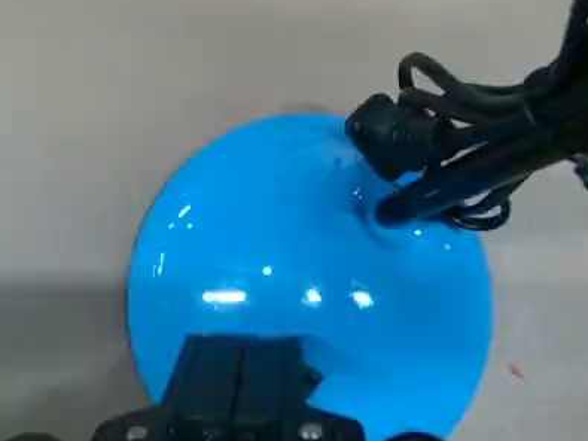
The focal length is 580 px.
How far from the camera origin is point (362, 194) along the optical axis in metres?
0.208

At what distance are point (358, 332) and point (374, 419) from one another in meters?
0.031

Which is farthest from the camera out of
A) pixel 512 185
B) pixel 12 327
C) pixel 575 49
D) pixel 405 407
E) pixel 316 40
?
pixel 316 40

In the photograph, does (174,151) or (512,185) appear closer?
(512,185)

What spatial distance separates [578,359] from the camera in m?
0.248

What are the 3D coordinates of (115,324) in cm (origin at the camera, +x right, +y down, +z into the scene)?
(-6.3, 3.6, 20.4)

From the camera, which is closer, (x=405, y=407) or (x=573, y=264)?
(x=405, y=407)

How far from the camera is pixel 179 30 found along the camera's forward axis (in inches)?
8.99

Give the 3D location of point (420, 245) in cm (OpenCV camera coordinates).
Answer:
(4.9, 0.9, 22.8)

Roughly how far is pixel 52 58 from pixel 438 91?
160mm

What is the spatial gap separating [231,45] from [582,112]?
152mm

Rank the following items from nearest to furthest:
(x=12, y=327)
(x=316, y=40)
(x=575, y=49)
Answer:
(x=575, y=49), (x=12, y=327), (x=316, y=40)

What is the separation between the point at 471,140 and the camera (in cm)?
15.0

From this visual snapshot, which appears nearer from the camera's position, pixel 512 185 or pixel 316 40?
pixel 512 185

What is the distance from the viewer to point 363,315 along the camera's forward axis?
22.1 cm

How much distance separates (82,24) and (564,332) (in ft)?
0.772

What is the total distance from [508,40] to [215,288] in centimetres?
17.9

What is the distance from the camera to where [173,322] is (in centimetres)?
20.2

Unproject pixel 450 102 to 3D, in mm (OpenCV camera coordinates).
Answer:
(42, -32, 154)

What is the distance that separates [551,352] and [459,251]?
0.062 m

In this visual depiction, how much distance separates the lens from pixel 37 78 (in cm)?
21.1

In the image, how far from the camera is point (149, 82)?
221 mm

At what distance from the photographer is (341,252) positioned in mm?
221
